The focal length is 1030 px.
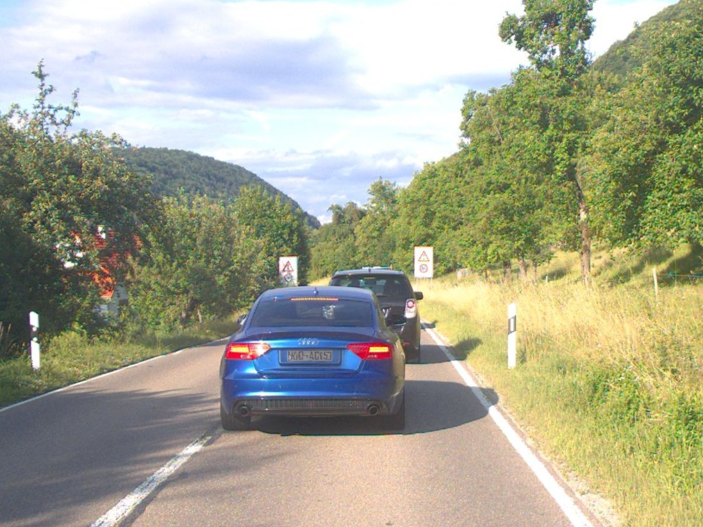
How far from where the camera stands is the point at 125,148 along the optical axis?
27.7 meters

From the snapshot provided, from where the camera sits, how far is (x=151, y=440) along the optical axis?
32.5 feet

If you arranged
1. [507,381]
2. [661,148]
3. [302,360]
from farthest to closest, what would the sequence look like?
[661,148], [507,381], [302,360]

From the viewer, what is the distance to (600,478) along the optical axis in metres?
7.67

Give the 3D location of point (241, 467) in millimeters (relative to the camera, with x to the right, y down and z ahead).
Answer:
(-889, 1573, 8443)

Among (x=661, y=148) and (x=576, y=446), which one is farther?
(x=661, y=148)

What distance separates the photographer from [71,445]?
9677mm

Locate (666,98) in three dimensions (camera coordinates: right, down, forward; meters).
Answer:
(7.92, -3.97, 25.65)

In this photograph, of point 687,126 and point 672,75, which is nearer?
point 672,75

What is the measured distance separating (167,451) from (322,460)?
1.48 meters

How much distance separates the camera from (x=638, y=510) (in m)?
6.58

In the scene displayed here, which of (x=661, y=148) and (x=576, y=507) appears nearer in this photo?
(x=576, y=507)

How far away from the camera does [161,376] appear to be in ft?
54.7

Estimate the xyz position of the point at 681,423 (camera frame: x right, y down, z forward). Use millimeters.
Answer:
(2679, 1243, 8248)

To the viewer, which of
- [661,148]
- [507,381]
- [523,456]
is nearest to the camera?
[523,456]

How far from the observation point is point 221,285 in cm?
4818

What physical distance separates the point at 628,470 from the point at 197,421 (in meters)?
5.14

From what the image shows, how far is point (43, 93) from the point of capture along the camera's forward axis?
26853 mm

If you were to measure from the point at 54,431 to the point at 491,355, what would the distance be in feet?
29.8

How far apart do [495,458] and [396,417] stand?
1385 millimetres

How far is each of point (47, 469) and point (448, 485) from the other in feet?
10.9

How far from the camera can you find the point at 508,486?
24.9 feet

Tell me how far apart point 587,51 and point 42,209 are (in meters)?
16.6
